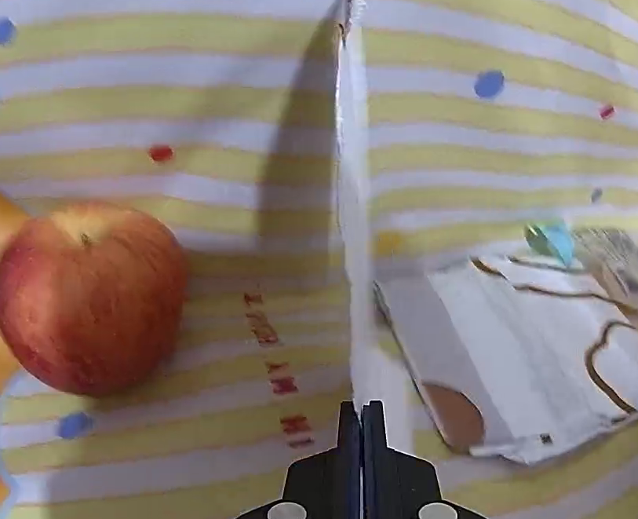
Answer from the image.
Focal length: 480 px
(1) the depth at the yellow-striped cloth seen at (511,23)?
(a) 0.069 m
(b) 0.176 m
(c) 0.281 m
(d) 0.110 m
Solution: (b) 0.176 m
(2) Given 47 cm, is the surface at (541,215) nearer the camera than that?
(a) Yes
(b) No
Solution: (a) Yes
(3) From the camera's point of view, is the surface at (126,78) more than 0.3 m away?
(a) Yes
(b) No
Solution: (b) No
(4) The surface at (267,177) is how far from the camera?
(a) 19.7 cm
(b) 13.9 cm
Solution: (a) 19.7 cm
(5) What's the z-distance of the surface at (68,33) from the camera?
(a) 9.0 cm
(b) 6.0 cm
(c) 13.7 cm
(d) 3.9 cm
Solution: (c) 13.7 cm
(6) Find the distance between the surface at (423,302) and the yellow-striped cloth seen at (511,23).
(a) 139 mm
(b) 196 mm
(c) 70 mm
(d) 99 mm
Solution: (a) 139 mm
